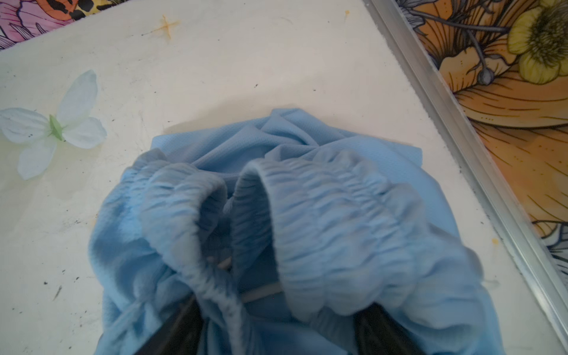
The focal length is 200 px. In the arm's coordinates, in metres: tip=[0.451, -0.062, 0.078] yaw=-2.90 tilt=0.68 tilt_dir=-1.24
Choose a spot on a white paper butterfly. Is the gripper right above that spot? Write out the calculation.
White paper butterfly: at (91, 133)
Spot straight below the gripper: (282, 272)
Offset right in the picture ≈ -0.185 m
Offset up in the picture ≈ 0.119 m
Picture right, in the arm's axes = (cos(yaw), sin(yaw)) = (cos(-2.90), sin(-2.90)) = (-0.971, -0.239)
Picture up, in the arm's axes = (-sin(yaw), cos(yaw)) = (0.239, -0.971)
Move = offset right × picture right + offset up × picture up = -0.185 × (-0.971, -0.239) + 0.119 × (0.239, -0.971) = (0.208, -0.071) m
Goal = tip + move = (0.451, -0.062) + (0.208, -0.071) = (0.659, -0.133) m
Length of the move = √(0.208² + (-0.071)²) = 0.220 m
Lined up (within 0.02 m)? 0.220 ≥ 0.02, so no
